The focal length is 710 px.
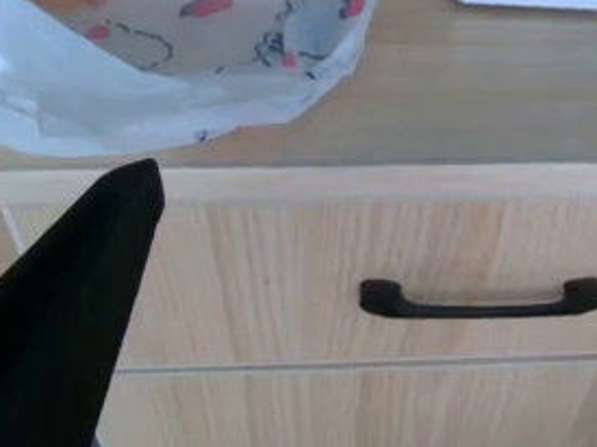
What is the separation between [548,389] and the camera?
44.2 centimetres

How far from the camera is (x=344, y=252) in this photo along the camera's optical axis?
359 mm

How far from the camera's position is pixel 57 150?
0.317 metres

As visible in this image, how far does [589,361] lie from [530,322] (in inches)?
2.32

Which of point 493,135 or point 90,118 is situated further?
point 493,135

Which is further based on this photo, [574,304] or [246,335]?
[246,335]

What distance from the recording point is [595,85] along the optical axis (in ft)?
1.190

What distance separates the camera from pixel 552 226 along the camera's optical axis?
340 millimetres

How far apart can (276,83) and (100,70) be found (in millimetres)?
80

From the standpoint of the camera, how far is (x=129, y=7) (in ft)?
1.391

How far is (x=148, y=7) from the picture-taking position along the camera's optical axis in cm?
42.3

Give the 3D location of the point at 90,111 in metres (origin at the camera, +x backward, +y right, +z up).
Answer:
(-0.287, -0.078, 0.043)

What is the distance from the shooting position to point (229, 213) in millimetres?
343

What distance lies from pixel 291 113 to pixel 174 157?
2.17 inches

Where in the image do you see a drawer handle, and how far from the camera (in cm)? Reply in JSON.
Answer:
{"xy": [483, 311], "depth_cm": 36.5}

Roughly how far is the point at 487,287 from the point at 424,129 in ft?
0.311

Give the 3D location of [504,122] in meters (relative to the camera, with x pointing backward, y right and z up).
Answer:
(-0.341, 0.102, 0.049)

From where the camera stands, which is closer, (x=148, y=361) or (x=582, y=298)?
(x=582, y=298)
